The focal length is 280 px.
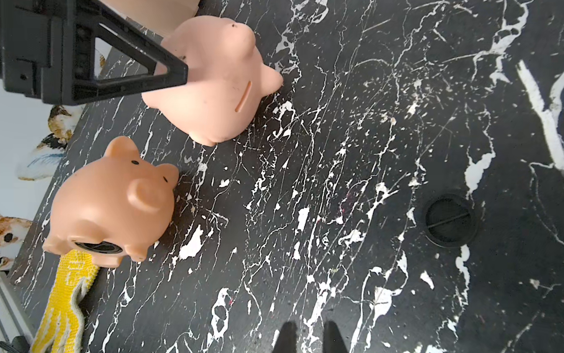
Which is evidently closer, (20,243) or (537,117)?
(537,117)

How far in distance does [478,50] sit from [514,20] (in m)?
0.031

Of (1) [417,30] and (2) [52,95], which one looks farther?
(1) [417,30]

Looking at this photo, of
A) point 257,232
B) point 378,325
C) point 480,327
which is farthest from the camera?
point 257,232

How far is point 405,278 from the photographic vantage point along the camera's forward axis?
195 mm

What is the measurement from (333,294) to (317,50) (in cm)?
23.3

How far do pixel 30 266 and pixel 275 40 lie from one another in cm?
57.5

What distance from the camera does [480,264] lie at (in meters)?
0.171

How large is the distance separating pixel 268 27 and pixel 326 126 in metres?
0.175

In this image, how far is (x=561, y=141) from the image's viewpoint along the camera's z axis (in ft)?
0.537

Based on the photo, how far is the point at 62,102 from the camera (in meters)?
0.178

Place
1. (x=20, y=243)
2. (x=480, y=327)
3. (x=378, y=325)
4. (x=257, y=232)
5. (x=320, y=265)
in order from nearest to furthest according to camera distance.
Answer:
(x=480, y=327), (x=378, y=325), (x=320, y=265), (x=257, y=232), (x=20, y=243)

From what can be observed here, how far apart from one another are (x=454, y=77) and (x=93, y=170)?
34.8 centimetres

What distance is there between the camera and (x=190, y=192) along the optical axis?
1.177 ft

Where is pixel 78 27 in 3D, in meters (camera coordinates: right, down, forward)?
(-0.115, -0.080, 0.174)

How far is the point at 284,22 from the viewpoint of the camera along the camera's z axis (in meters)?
0.352

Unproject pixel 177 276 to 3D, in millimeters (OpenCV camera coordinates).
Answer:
(-115, 104, 328)

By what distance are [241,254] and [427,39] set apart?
25.5 centimetres

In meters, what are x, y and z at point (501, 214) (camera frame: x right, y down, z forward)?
(0.146, 0.024, 0.172)

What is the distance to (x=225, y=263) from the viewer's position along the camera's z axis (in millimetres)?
294

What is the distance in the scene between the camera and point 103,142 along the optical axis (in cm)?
53.1

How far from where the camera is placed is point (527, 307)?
0.502 ft
